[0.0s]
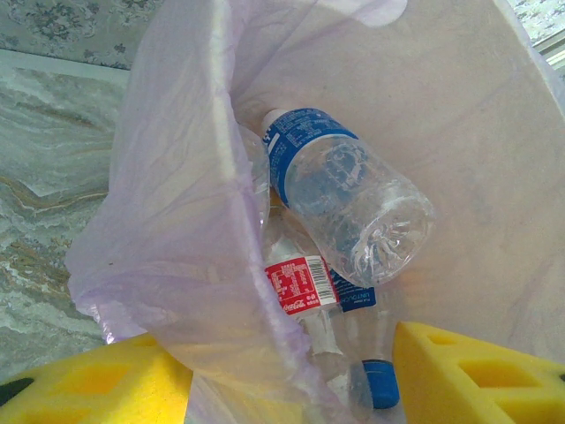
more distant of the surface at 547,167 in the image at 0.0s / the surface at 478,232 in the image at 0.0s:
The surface at 478,232 in the image at 0.0s
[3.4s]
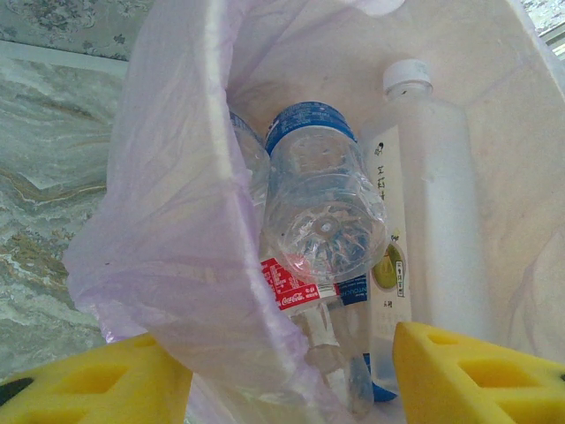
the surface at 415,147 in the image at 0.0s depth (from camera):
0.282 m
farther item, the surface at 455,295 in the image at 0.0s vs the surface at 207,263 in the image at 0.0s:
The surface at 455,295 in the image at 0.0s
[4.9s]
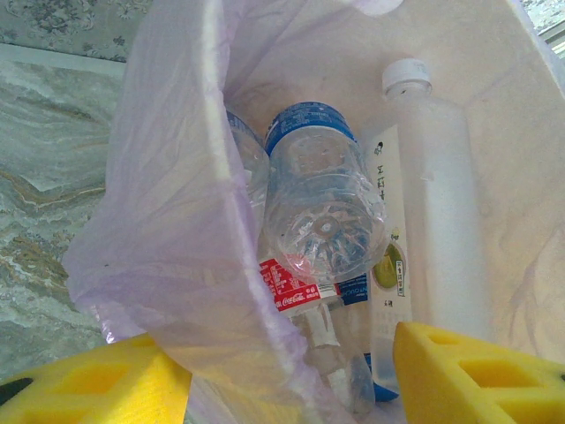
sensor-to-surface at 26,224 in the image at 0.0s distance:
0.288 m
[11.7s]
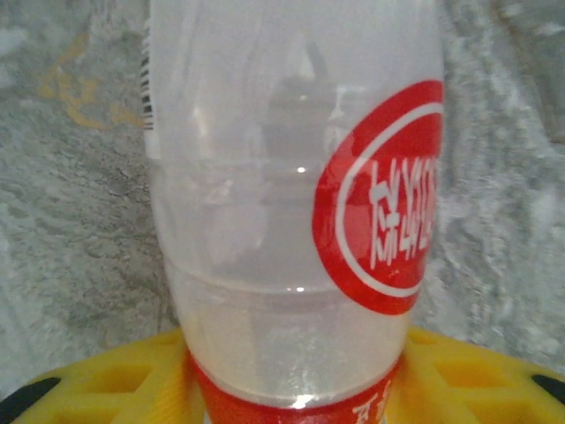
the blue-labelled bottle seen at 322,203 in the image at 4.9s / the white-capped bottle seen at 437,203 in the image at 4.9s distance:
0.073 m
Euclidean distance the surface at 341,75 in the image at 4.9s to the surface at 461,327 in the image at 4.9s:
0.180 m
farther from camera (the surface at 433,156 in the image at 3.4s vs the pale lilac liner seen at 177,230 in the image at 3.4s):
The surface at 433,156 in the image at 3.4s
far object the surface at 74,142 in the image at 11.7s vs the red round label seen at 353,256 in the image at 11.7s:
The surface at 74,142 in the image at 11.7s
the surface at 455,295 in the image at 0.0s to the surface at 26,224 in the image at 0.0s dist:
0.355 m
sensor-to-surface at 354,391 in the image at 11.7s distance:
0.063 m
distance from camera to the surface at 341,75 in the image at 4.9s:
0.247 m
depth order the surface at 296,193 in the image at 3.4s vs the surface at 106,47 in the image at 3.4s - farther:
The surface at 106,47 in the image at 3.4s
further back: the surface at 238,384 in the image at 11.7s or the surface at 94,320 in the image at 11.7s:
The surface at 94,320 in the image at 11.7s
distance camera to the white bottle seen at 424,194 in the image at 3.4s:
0.195 m
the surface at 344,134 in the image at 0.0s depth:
0.202 m
